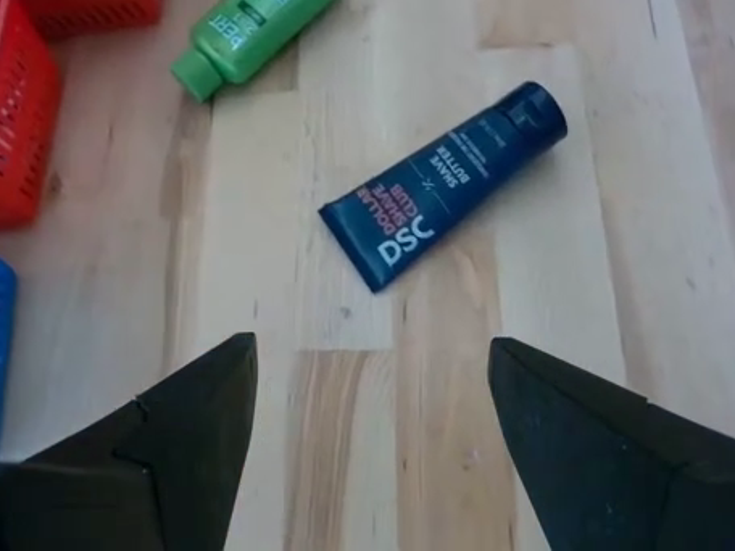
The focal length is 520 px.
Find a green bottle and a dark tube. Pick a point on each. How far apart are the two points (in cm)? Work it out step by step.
Green bottle: pixel (260, 28), depth: about 24.5 cm
Dark tube: pixel (444, 205), depth: about 21.5 cm
Gap in the image plane: about 11.8 cm
Depth gap = 24.5 - 21.5 = 3.0 cm
Distance = sqrt(gap in the image plane^2 + depth gap^2) = sqrt(11.8^2 + 3.0^2) = 12.2 cm
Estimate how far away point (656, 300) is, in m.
0.202
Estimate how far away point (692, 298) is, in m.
0.199
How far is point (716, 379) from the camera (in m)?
0.190
